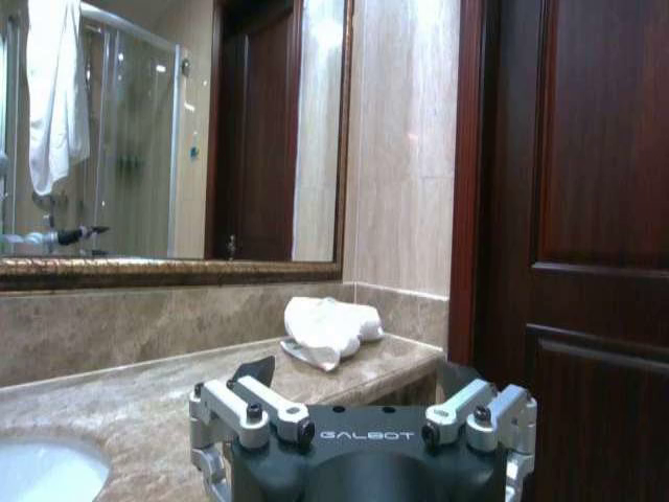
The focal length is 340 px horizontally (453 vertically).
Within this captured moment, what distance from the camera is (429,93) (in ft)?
3.72

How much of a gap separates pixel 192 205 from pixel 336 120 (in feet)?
4.00

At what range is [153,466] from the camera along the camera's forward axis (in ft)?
1.38

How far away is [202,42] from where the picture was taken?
6.908 ft

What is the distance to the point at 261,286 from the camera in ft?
3.23

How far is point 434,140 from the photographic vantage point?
1113 mm

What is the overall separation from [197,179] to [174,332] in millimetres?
1437

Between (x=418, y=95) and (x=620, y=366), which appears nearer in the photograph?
(x=620, y=366)

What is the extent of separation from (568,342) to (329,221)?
0.84 metres

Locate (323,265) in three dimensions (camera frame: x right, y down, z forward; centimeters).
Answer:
(-4.8, 2.7, 114.5)

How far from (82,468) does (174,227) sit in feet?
6.58

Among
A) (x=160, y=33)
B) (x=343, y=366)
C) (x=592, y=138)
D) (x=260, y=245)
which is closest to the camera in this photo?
(x=343, y=366)

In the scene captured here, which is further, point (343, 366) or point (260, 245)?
point (260, 245)

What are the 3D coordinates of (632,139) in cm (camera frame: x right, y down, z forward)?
(74.4, -21.6, 85.5)

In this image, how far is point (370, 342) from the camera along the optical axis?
41.37 inches

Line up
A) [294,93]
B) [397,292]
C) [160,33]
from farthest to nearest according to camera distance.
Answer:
[160,33] → [294,93] → [397,292]

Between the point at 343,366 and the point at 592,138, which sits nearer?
the point at 343,366

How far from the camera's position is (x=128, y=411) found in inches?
21.53

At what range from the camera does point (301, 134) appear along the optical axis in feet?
4.96

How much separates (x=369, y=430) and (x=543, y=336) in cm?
102.7

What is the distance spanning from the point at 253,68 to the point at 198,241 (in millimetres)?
819

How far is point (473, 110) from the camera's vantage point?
39.53 inches

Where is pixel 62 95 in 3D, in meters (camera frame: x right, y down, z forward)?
(-1.528, -0.659, 1.892)
